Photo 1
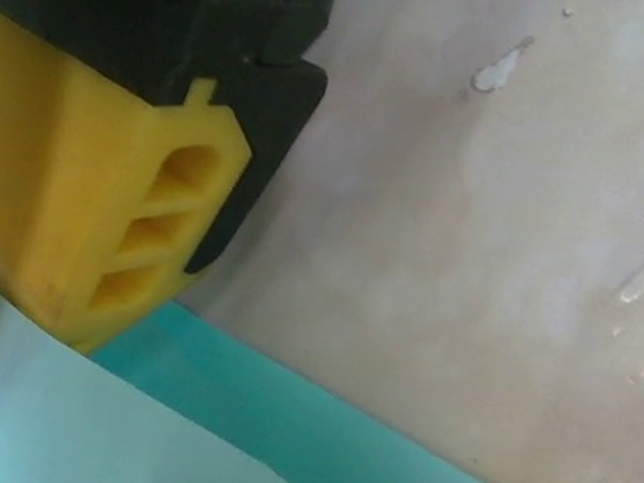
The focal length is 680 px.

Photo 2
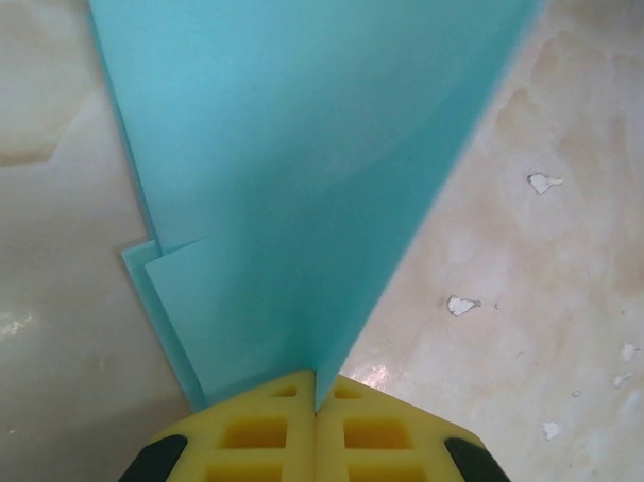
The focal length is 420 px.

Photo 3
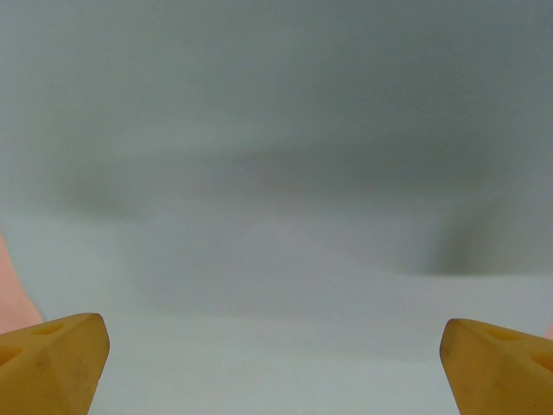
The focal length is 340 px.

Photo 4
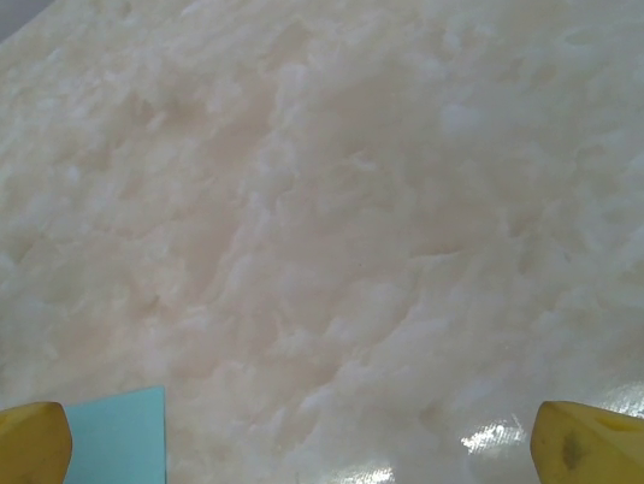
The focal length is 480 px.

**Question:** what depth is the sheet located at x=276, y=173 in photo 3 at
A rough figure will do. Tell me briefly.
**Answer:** 10 cm, roughly.

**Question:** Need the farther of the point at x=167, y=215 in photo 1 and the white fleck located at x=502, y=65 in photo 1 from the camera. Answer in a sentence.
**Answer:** The white fleck located at x=502, y=65 in photo 1 is further away.

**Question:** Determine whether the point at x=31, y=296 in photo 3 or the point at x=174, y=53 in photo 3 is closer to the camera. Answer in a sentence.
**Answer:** The point at x=174, y=53 in photo 3 is the nearer one.

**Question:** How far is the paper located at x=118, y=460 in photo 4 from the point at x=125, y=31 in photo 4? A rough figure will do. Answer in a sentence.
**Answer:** That's roughly 32 cm.

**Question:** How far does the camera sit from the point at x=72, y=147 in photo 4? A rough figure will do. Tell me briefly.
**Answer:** Roughly 35 cm.

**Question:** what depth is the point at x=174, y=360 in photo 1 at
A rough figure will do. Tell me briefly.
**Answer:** Estimated at 14 cm.

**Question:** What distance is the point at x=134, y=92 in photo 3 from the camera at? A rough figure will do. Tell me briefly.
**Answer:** 10 cm or so.

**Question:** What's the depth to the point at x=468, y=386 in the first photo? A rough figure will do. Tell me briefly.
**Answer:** Approximately 11 cm.

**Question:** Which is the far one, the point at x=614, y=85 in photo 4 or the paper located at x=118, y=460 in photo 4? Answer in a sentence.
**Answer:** My answer is the paper located at x=118, y=460 in photo 4.

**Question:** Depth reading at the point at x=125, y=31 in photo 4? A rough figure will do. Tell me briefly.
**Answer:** Around 37 cm.

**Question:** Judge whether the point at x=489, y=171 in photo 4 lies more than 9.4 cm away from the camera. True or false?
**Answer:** True.

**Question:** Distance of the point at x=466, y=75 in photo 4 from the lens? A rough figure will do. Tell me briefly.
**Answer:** 24 cm or so.

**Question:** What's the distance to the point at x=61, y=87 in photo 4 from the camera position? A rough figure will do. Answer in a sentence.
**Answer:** It's 39 cm away.

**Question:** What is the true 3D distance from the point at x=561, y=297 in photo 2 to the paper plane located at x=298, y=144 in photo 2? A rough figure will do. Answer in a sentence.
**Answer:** My estimate is 10 cm.

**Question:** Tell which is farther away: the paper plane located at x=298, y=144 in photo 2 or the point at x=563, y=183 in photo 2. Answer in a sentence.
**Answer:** I'd go with the point at x=563, y=183 in photo 2.

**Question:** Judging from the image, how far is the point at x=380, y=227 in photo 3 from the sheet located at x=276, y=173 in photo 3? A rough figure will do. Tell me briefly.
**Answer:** 4 cm or so.

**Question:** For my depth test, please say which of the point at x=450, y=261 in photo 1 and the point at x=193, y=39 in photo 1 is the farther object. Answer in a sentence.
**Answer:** My answer is the point at x=450, y=261 in photo 1.

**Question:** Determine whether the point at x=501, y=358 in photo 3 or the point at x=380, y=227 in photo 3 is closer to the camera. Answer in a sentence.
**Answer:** The point at x=501, y=358 in photo 3 sits closer.

